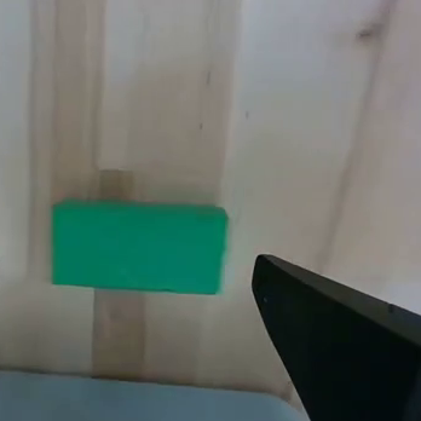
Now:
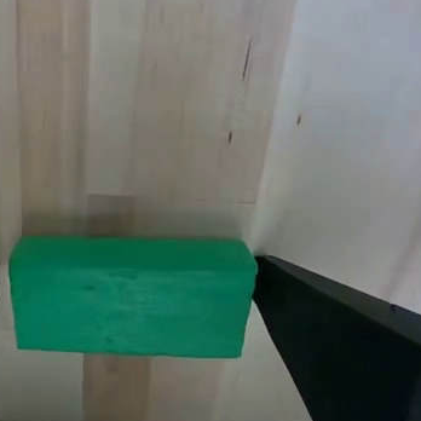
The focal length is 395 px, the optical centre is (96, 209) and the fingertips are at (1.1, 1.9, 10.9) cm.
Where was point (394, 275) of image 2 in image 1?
[326, 234]
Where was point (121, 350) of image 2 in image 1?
[131, 286]
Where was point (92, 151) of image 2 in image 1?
[105, 137]
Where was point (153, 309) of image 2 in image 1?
[154, 255]
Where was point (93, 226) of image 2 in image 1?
[103, 193]
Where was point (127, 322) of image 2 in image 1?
[136, 264]
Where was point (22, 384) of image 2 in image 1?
[44, 325]
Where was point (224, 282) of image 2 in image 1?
[206, 237]
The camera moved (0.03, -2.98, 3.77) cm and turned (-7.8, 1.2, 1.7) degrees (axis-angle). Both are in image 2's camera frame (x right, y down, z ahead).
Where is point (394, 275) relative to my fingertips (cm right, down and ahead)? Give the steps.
Same point in image 1: (326, 234)
Lens distortion: small
With the camera's turn undone = (326, 234) rotated by (7.8, -1.2, -1.7) degrees = (315, 174)
Disparity in y = 174 - 275 = -101 px
Pixels from centre = 174 - 209 = -35 px
Depth = (focal length * move down - pixels from centre * move ahead) / disparity = (395 * (-2.98) - (-35) * 3.77) / (-101) = (-1177.1 - (-131.95)) / (-101) = -1045.15 / (-101) = 10.3 cm
Right of the camera ≈ 7.9 cm
Down from the camera ≈ 1.8 cm
From the fingertips = (right, down, depth) - fingertips = (7.9, 1.8, 10.3) - (1.1, 1.9, 10.9) = (6.8, -0.1, -0.6) cm
Would the fingertips close on that exact spot? no
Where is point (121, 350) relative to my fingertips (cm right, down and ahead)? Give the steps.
Same point in image 1: (131, 286)
Lens distortion: small
With the camera's turn undone = (131, 286) rotated by (7.8, -1.2, -1.7) degrees = (124, 230)
Disparity in y = 230 - 350 = -120 px
Pixels from centre = 230 - 209 = 21 px
Depth = (focal length * move down - pixels from centre * move ahead) / disparity = (395 * (-2.98) - 21 * 3.77) / (-120) = (-1177.1 - 79.17) / (-120) = -1256.27 / (-120) = 10.5 cm
Right of the camera = (x - centre x) * depth / focal length = (121 - 96) * 10.5 / 395 = 0.7 cm
Down from the camera = (y - centre y) * depth / focal length = (350 - 209) * 10.5 / 395 = 3.7 cm
From the fingertips = (right, down, depth) - fingertips = (0.7, 3.7, 10.5) - (1.1, 1.9, 10.9) = (-0.4, 1.8, -0.4) cm
Would the fingertips close on that exact spot? maybe
